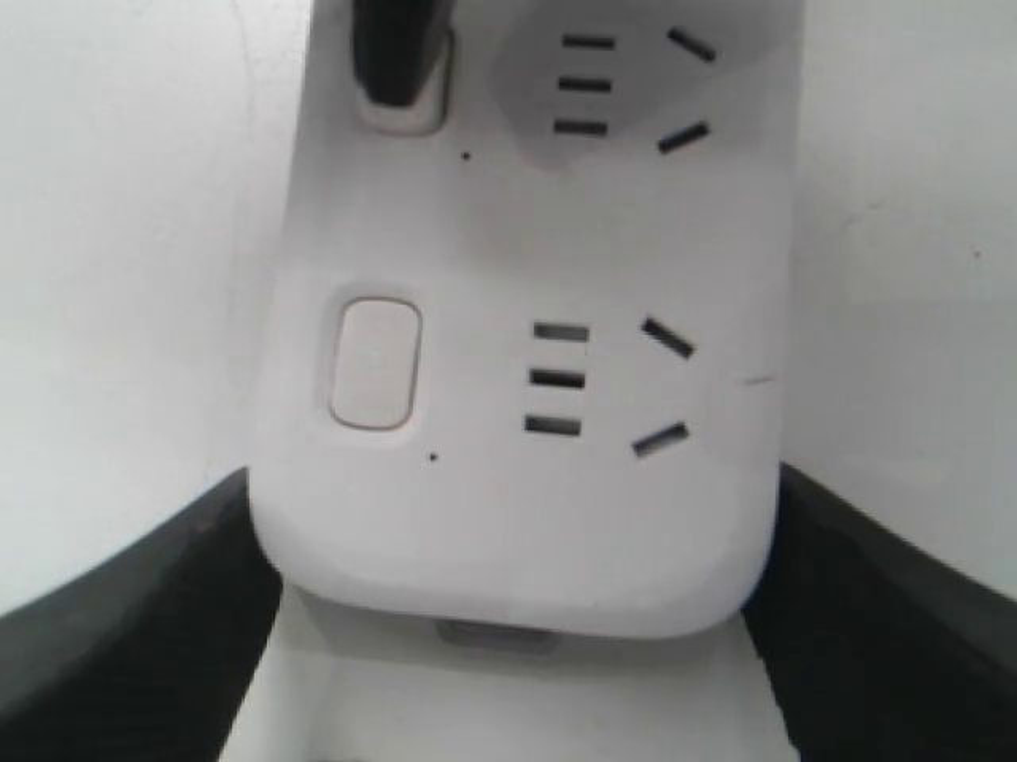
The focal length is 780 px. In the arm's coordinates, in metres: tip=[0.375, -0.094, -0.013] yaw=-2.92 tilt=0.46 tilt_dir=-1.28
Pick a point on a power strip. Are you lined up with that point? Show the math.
Power strip: at (525, 524)
Spot straight below the gripper: (516, 554)
Error right in the picture ≈ 0.002 m
Error up in the picture ≈ 0.008 m
Picture right, in the arm's axes = (cos(yaw), sin(yaw)) = (cos(-2.92), sin(-2.92)) = (-0.976, -0.220)
Picture up, in the arm's axes = (-sin(yaw), cos(yaw)) = (0.220, -0.976)
Move = error right × picture right + error up × picture up = 0.002 × (-0.976, -0.220) + 0.008 × (0.220, -0.976) = (0.000, -0.008) m
Goal = tip + move = (0.375, -0.094) + (0.000, -0.008) = (0.375, -0.102) m
Distance to move = √(0.000² + (-0.008)²) = 0.008 m
Lined up (within 0.02 m)? 0.008 < 0.02, so yes
